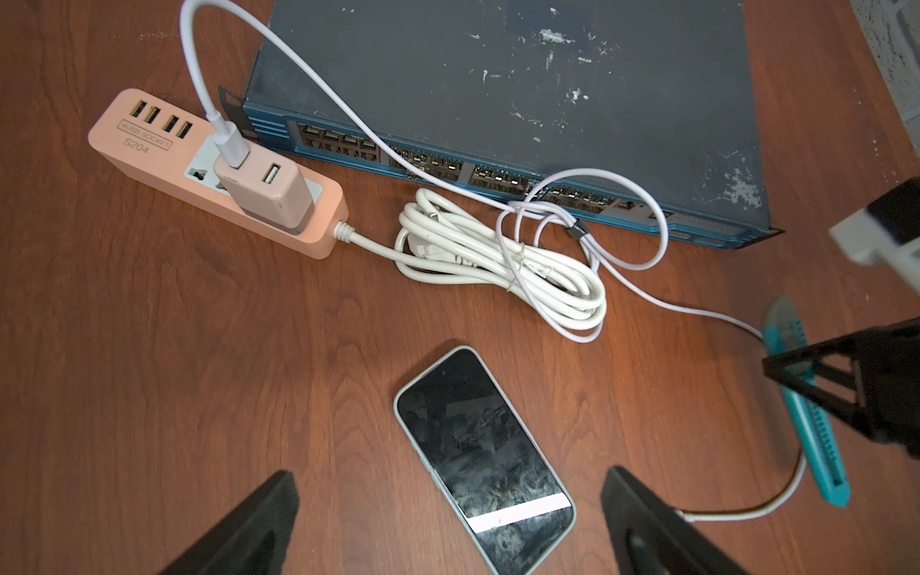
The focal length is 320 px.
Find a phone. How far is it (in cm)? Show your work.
Position in the image: (490, 470)
Opposite edges: (443, 492), (531, 436)
Span in pixels = √((531 − 443)² + (492 − 436)²) = 104 px
True span ≈ 7.4 cm
Distance from the camera = focal length × true span / span in pixels = 320 × 7.4 / 104 = 22.8 cm
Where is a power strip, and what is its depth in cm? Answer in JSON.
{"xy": [151, 138], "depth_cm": 21.4}
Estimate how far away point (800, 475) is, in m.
0.284
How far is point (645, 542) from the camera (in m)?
0.075
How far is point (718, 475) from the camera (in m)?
0.272
